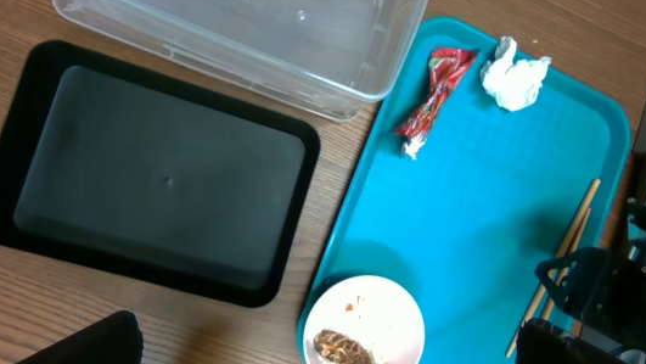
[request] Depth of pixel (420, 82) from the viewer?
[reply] Depth: 0.443 metres.
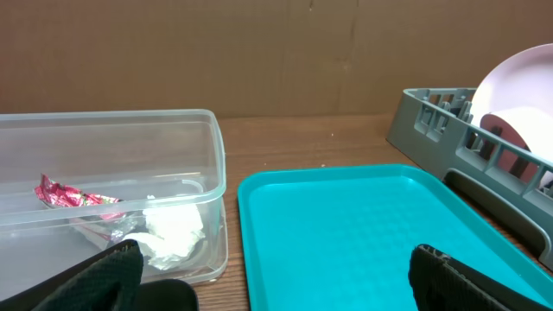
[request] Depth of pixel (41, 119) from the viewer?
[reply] Depth: 0.318 metres.
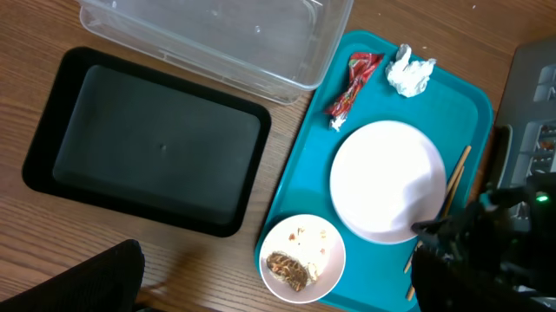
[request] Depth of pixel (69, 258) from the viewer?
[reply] Depth: 0.370 metres.
